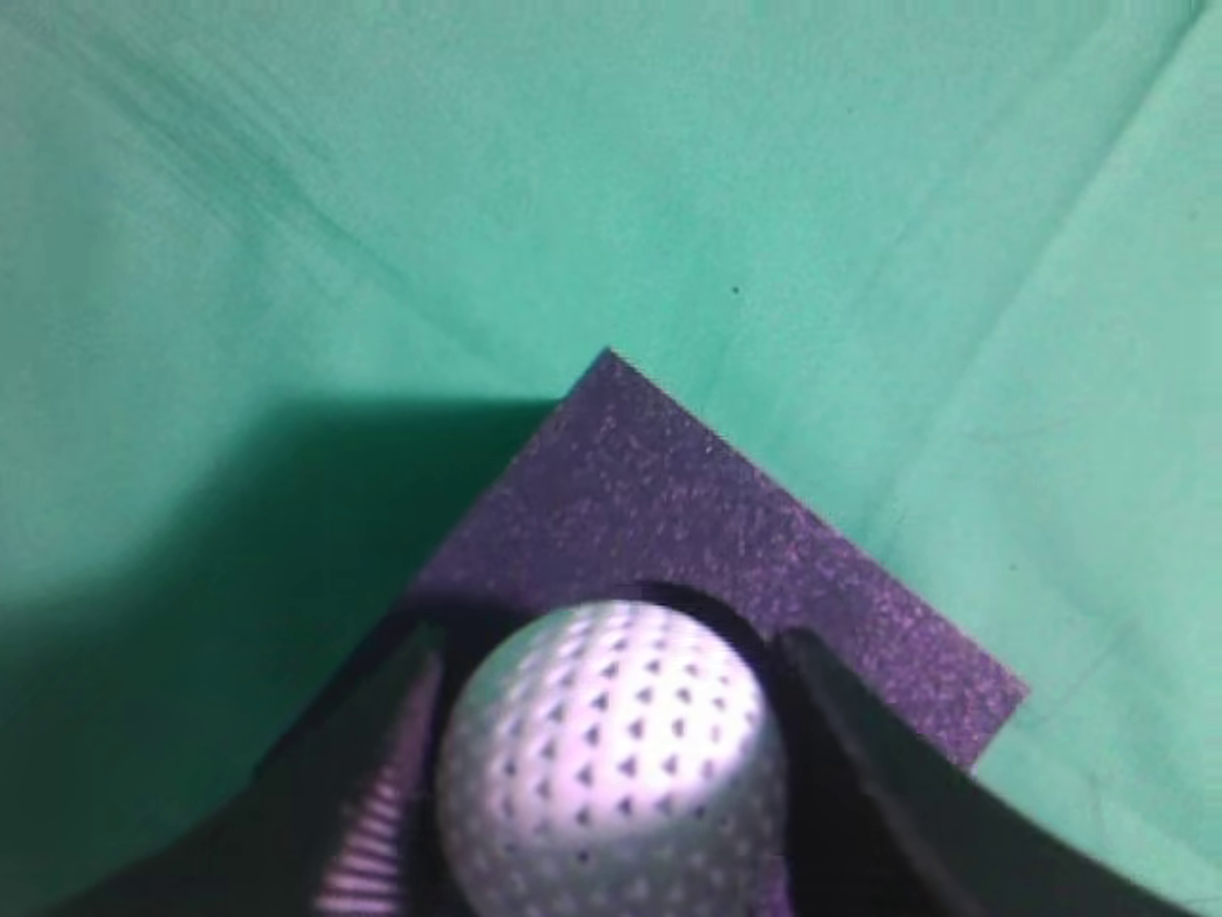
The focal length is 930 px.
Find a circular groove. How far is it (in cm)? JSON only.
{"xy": [699, 598], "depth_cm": 13.9}
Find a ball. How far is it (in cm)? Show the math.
Location: (611, 757)
Edges: (440, 758), (785, 758)
Span in pixels = 785 − 440 = 345 px
True span ≈ 3.5 cm
Distance from the camera = focal length × true span / span in pixels = 930 × 3.5 / 345 = 9.4 cm
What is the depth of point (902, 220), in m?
0.232
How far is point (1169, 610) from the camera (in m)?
0.223
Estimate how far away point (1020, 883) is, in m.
0.066
